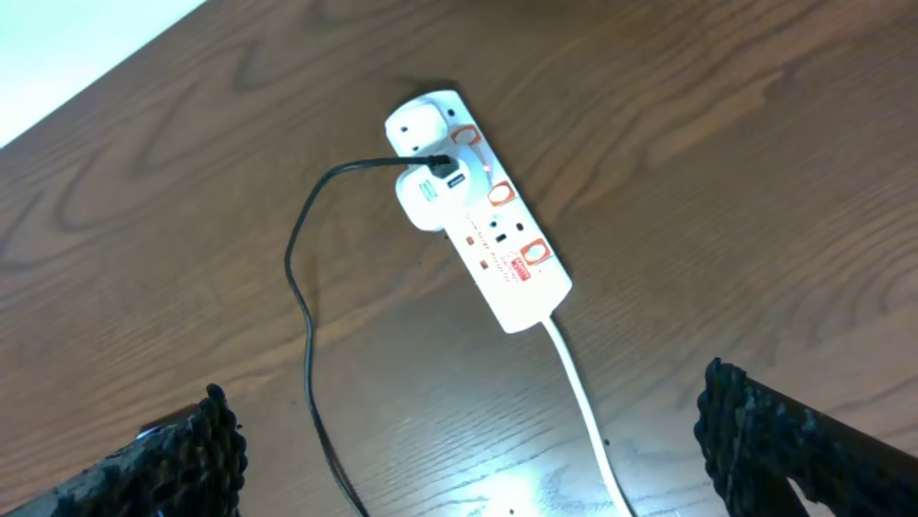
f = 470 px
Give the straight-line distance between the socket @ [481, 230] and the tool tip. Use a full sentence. The gap from the gripper tips to the socket @ [481, 230] is around 28.2 cm.
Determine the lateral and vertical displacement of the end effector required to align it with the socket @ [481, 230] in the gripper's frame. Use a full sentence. The in-plane displacement from the gripper axis to the socket @ [481, 230] amounts to 1.9 cm right and 6.4 cm down.
